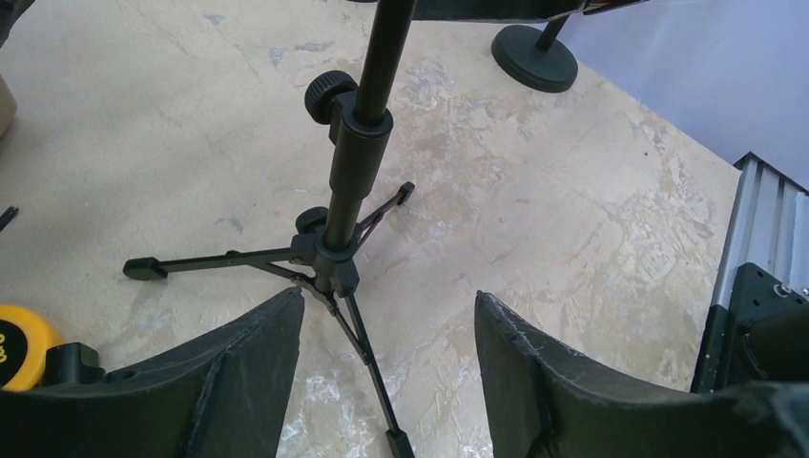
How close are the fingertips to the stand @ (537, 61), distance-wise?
approximately 17 in

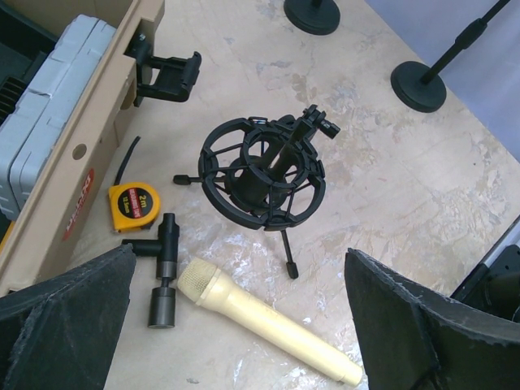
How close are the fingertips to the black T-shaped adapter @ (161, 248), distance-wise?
approximately 11 in

